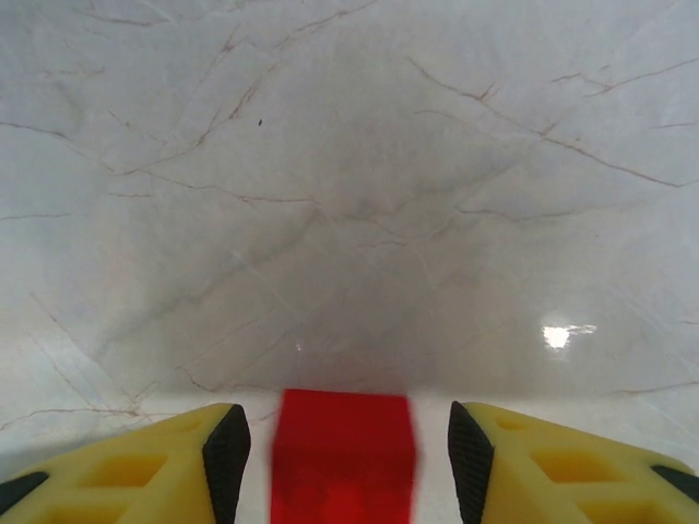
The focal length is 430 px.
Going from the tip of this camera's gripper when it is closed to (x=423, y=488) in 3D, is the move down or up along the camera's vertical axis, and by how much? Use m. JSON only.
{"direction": "down", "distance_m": 0.024}

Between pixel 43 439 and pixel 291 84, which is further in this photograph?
pixel 43 439

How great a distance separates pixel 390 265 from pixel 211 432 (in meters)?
0.048

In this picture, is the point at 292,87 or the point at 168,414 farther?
the point at 168,414

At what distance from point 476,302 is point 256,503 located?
80 mm

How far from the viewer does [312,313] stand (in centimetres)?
9.8

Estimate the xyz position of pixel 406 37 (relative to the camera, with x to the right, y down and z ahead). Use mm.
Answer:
(12, -42, 80)

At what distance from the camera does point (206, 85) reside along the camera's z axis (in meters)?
0.083

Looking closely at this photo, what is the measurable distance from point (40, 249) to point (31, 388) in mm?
38

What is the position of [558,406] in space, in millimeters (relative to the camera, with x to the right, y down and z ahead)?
(52, 35, 104)

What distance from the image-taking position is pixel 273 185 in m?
0.089

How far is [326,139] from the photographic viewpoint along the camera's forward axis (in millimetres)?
86

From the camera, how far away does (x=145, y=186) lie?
90 mm

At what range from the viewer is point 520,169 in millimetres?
86

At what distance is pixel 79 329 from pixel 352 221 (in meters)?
0.069

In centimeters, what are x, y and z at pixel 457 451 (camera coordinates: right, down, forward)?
(2.3, 3.9, 8.7)

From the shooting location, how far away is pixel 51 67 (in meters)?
0.083

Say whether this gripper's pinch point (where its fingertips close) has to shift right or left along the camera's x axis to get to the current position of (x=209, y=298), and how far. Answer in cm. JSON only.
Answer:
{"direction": "left", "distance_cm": 3.1}

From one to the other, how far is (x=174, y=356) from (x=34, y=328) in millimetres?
34

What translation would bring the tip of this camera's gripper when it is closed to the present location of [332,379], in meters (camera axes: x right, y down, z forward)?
(-0.003, -0.007, 0.010)

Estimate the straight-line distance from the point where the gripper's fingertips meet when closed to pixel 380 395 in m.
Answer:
0.014

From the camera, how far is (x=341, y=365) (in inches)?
4.00

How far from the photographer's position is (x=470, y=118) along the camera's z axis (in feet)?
0.275

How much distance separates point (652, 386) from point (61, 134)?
0.143m

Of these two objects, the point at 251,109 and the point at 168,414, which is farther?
the point at 168,414
